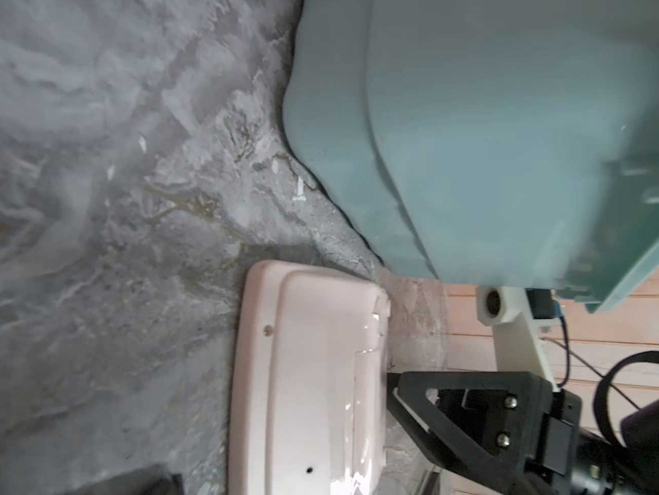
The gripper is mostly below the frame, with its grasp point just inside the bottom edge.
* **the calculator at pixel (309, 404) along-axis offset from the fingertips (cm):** 4
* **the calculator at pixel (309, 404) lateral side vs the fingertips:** left
